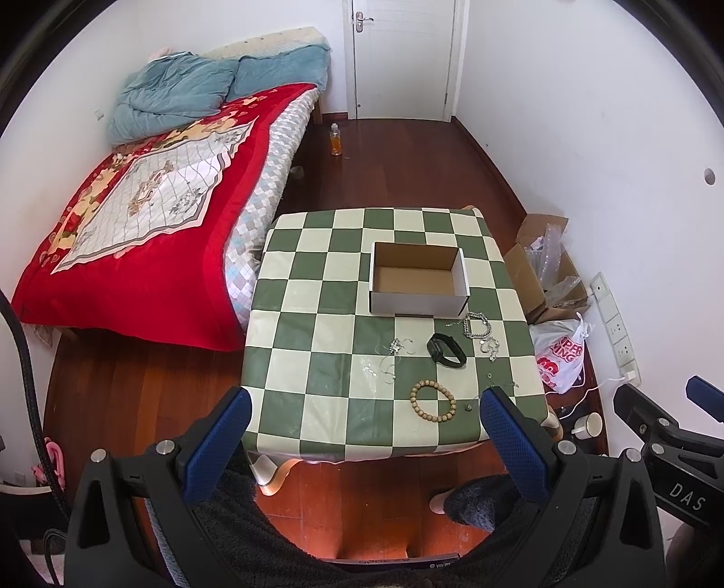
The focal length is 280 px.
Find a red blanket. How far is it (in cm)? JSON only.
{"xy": [162, 288], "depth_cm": 56.5}
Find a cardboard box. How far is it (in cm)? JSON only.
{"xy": [423, 280], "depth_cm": 56.2}
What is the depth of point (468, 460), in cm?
74.1
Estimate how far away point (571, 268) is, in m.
0.892
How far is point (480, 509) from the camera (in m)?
0.436
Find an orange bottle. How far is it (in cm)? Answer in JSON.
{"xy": [335, 137], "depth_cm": 155.1}
